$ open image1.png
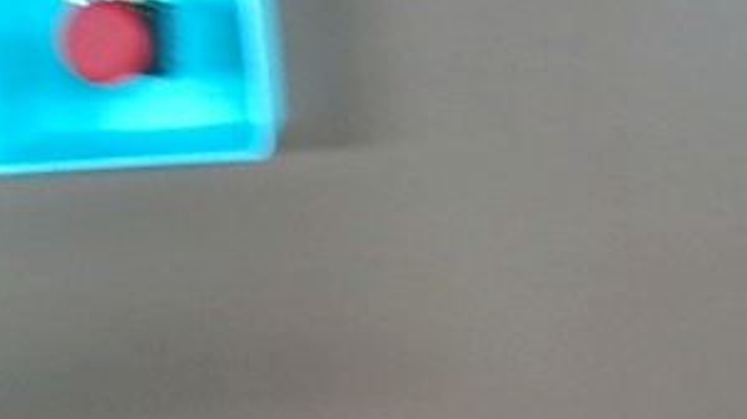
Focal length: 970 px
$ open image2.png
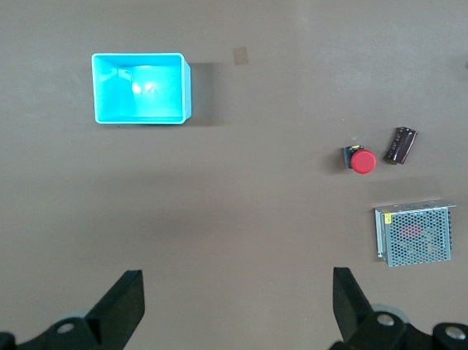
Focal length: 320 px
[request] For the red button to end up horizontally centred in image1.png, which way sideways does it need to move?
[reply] Right.
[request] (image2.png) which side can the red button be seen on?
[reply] Right.
